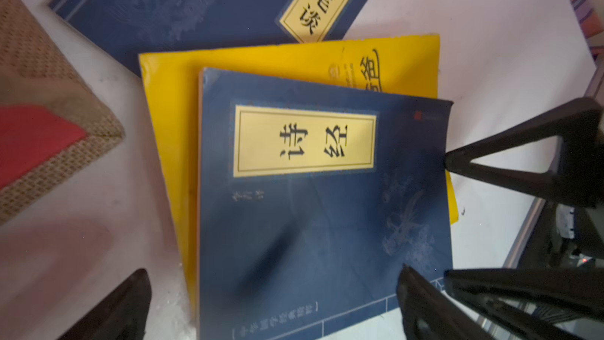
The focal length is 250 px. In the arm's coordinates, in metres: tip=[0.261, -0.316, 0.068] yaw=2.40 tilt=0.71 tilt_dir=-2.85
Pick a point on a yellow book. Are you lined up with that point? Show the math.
Yellow book: pixel (393, 65)
Spot straight below the gripper: (247, 261)
Offset right in the picture ~ 0.104 m
Offset up in the picture ~ 0.109 m
Picture right, in the arm's axes = (cos(yaw), sin(yaw)) = (cos(2.40), sin(2.40)) = (-0.737, 0.675)
Picture up, in the arm's axes = (-sin(yaw), cos(yaw)) = (-0.675, -0.737)
Move = offset right * picture right + offset up * picture up = 0.104 * (-0.737, 0.675) + 0.109 * (-0.675, -0.737) = (-0.150, -0.010) m
Target = tip + move = (0.261, -0.316) + (-0.150, -0.010) = (0.111, -0.326) m
Distance to move = sqrt((-0.150)**2 + (-0.010)**2) = 0.150 m
Lined up (within 0.02 m)? 0.150 >= 0.02, so no
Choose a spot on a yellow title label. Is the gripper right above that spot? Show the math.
Yellow title label: pixel (286, 141)
Spot straight below the gripper: (247, 261)
Offset right in the picture ~ 0.017 m
Offset up in the picture ~ 0.054 m
Picture right, in the arm's axes = (cos(yaw), sin(yaw)) = (cos(2.40), sin(2.40)) = (-0.737, 0.675)
Picture up, in the arm's axes = (-sin(yaw), cos(yaw)) = (-0.675, -0.737)
Move = offset right * picture right + offset up * picture up = 0.017 * (-0.737, 0.675) + 0.054 * (-0.675, -0.737) = (-0.049, -0.028) m
Target = tip + move = (0.261, -0.316) + (-0.049, -0.028) = (0.212, -0.344) m
Distance to move = sqrt((-0.049)**2 + (-0.028)**2) = 0.056 m
Lined up (within 0.02 m)? 0.056 >= 0.02, so no
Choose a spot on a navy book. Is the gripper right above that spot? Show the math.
Navy book: pixel (323, 204)
Spot straight below the gripper: (247, 261)
Offset right in the picture ~ 0.043 m
Offset up in the picture ~ 0.023 m
Picture right, in the arm's axes = (cos(yaw), sin(yaw)) = (cos(2.40), sin(2.40)) = (-0.737, 0.675)
Picture up, in the arm's axes = (-sin(yaw), cos(yaw)) = (-0.675, -0.737)
Move = offset right * picture right + offset up * picture up = 0.043 * (-0.737, 0.675) + 0.023 * (-0.675, -0.737) = (-0.047, 0.012) m
Target = tip + move = (0.261, -0.316) + (-0.047, 0.012) = (0.214, -0.304) m
Distance to move = sqrt((-0.047)**2 + 0.012**2) = 0.049 m
Lined up (within 0.02 m)? 0.049 >= 0.02, so no
